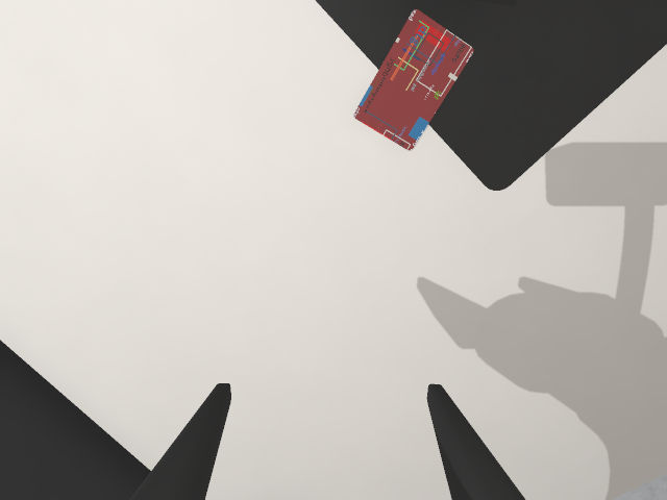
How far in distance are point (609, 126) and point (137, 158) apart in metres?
0.372

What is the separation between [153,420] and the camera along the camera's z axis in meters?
0.449

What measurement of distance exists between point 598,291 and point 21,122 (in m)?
0.499

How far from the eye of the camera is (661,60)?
0.349 m

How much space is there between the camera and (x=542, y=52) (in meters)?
0.341

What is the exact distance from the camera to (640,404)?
1.556ft

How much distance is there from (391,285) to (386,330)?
0.046m

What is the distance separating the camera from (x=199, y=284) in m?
0.398

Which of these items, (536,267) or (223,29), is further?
(536,267)

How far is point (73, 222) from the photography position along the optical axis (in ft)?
1.219

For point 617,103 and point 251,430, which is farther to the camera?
point 251,430

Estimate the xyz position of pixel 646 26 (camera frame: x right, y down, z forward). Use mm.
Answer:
(230, -164, 339)

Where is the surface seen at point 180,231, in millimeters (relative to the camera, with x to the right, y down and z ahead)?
(-126, -15, 379)

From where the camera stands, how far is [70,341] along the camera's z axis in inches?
16.20

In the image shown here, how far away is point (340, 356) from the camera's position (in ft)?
1.420

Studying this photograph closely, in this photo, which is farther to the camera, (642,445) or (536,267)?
(642,445)

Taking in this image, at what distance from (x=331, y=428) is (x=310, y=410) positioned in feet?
0.104
